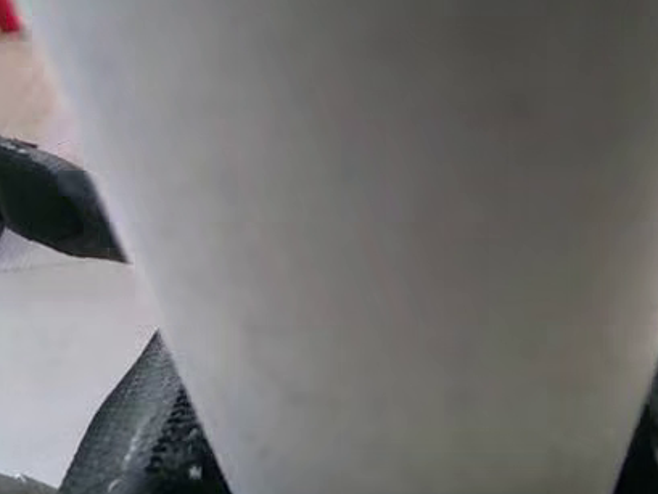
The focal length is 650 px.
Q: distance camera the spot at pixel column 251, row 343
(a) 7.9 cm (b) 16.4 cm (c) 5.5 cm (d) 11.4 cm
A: (c)
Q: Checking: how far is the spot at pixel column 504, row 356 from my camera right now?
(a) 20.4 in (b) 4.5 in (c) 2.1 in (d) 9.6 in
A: (c)
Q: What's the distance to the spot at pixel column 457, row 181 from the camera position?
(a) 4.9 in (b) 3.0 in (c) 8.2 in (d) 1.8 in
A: (d)
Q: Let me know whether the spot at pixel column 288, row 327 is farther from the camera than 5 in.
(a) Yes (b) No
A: (b)
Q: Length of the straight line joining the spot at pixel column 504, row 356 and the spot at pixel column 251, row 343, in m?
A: 0.021 m
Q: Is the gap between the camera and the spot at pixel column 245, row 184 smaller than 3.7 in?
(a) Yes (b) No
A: (a)
